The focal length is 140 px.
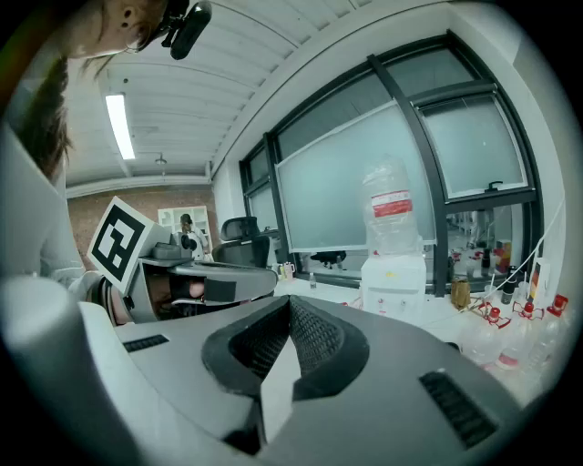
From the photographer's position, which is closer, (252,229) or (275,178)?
(252,229)

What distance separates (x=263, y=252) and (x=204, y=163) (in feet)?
9.05

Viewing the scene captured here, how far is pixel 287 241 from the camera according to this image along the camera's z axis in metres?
1.86

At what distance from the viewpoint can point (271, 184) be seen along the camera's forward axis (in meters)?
1.85

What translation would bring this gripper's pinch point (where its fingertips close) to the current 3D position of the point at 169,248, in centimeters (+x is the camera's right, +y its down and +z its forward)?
(-11.6, -3.4, 0.6)

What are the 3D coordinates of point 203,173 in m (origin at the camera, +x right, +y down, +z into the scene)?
(-2.039, -1.314, 2.763)

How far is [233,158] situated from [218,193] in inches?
33.51

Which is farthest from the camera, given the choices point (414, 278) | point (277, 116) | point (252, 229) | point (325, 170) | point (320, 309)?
point (277, 116)

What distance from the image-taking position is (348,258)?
1.38 m

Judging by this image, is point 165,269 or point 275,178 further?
point 275,178

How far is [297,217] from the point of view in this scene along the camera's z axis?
1.72 meters

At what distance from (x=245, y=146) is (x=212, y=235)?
1974 mm

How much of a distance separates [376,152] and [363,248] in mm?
872

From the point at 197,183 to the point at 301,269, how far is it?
286.3cm

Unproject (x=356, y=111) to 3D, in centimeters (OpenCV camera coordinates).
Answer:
(64.3, -115.9, 102.1)

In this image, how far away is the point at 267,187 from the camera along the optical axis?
2068mm

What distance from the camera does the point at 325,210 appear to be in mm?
1426

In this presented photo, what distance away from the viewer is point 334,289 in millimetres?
1297

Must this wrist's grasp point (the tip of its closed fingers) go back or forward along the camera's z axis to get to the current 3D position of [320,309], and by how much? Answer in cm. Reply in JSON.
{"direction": "back", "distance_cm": 2.8}

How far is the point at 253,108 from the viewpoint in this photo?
1436mm

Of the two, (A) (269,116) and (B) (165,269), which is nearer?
(B) (165,269)

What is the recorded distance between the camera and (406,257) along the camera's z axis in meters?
0.53

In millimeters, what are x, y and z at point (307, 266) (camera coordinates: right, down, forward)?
(229, 511, 1865)

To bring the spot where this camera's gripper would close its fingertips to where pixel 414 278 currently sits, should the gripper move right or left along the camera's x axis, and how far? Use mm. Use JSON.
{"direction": "right", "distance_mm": 521}

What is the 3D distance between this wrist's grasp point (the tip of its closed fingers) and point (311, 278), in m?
1.29

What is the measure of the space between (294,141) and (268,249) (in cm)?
144.2

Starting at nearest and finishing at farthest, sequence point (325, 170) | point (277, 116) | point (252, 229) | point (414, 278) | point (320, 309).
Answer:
point (320, 309), point (414, 278), point (252, 229), point (325, 170), point (277, 116)
